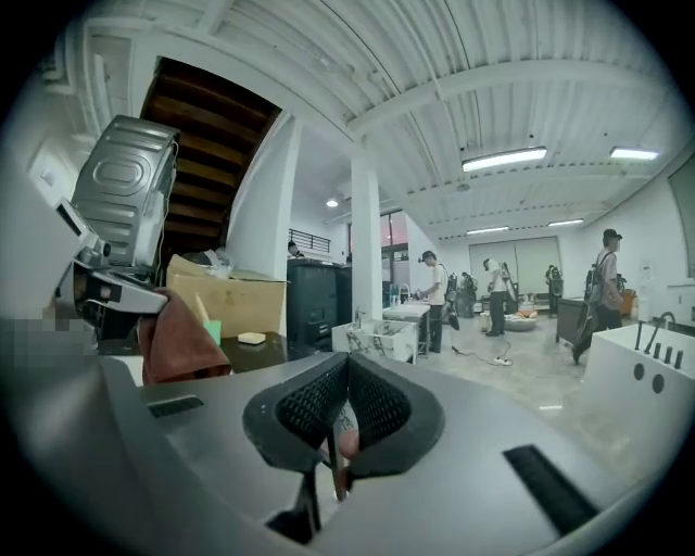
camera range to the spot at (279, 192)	114 centimeters.
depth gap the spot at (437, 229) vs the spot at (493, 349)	272 centimeters.
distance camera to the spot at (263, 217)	129 centimeters.
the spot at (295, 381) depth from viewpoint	6 centimeters.
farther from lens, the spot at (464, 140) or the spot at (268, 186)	The spot at (464, 140).
